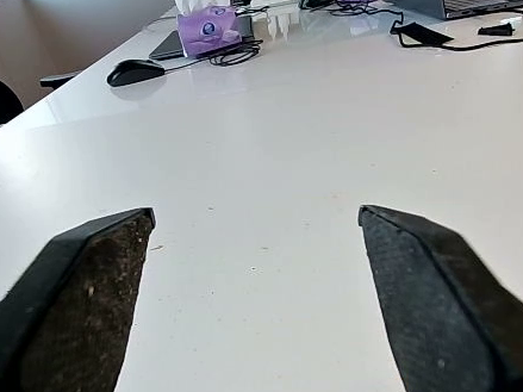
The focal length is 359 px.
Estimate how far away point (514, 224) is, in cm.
22.6
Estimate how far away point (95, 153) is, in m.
0.44
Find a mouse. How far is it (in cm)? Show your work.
Position in the image: (136, 71)
Edge pixels: (108, 76), (162, 65)
Span in the image = sqrt((162 - 108)**2 + (76 - 65)**2) = 55 px
Actual span ~ 10.6 cm
Distance from the camera = focal length * actual span / span in the image = 359 * 10.6 / 55 = 69.2 cm
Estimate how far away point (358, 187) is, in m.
0.29
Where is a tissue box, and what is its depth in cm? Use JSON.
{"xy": [207, 26], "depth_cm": 71.6}
